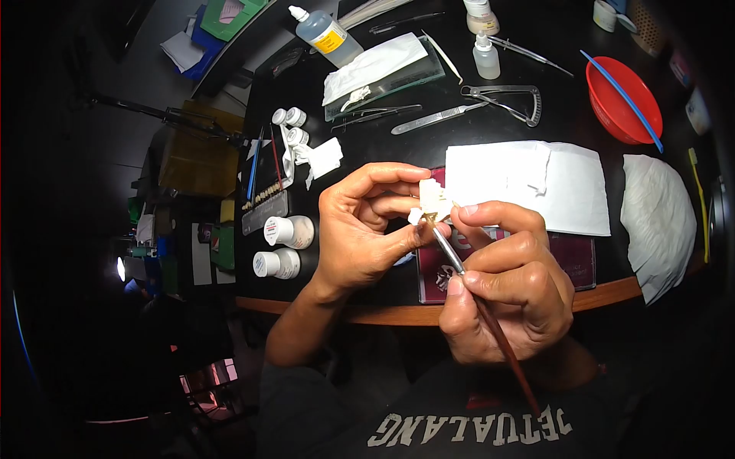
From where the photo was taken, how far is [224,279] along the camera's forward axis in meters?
0.971

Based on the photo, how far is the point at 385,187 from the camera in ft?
0.650

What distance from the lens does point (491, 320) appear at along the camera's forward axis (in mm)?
121

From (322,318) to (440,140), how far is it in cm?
24.6

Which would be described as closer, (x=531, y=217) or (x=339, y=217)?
(x=531, y=217)

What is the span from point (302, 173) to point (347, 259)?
0.761 feet

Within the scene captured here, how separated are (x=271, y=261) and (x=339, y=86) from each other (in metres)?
0.296

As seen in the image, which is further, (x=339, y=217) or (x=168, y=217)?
(x=168, y=217)

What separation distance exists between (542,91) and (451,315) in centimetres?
27.6

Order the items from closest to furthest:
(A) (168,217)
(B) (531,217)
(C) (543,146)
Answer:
(B) (531,217)
(C) (543,146)
(A) (168,217)

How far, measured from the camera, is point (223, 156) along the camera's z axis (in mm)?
742

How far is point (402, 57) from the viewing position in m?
0.272

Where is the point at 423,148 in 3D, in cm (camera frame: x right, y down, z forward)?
(6.7, -10.8, 26.4)

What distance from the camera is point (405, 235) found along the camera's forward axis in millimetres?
177

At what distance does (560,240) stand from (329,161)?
0.315m

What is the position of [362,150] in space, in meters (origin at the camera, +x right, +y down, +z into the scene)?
(-0.007, -0.120, 0.308)

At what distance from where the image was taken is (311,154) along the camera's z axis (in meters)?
0.350

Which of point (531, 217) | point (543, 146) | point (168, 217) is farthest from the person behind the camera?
point (168, 217)

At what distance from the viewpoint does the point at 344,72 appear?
32.2 cm

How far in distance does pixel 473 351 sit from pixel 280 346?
0.258 meters

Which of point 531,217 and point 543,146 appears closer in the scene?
point 531,217

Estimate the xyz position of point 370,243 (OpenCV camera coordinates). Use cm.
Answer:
(0.2, 0.5, 18.4)

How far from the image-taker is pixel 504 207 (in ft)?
0.388
